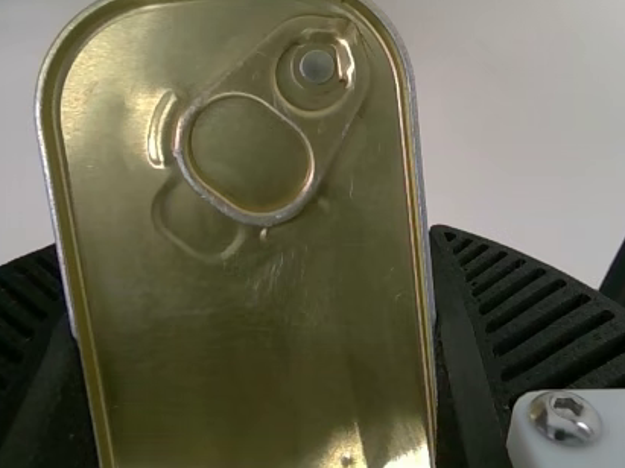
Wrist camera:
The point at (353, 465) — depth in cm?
9.1
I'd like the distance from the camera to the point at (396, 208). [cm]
8.8
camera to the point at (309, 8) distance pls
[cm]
8.4
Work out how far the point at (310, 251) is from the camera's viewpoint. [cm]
8.8
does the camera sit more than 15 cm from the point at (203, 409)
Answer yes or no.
No
